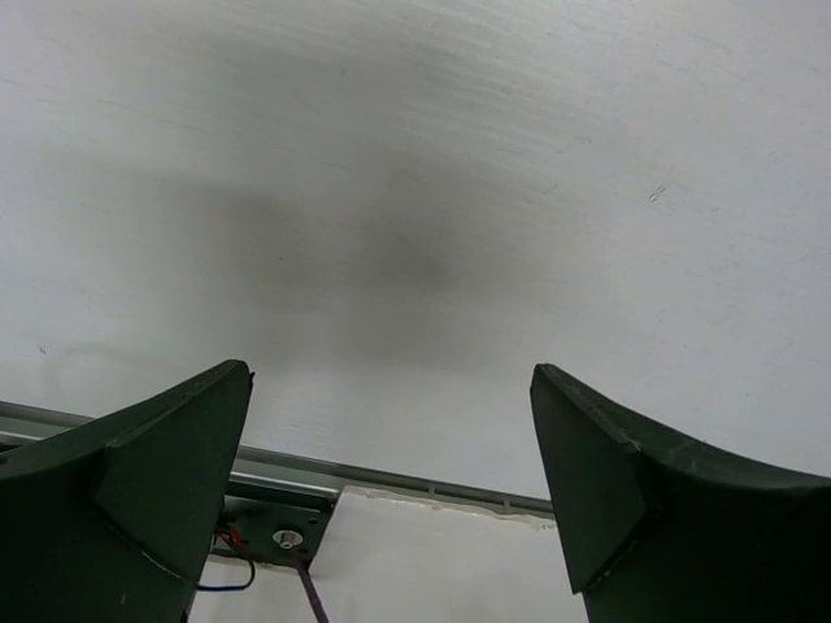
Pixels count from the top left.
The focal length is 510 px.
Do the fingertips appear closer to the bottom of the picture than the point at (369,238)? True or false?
true
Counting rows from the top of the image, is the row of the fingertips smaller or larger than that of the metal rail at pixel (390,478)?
smaller
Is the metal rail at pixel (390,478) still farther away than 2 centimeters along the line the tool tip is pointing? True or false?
true
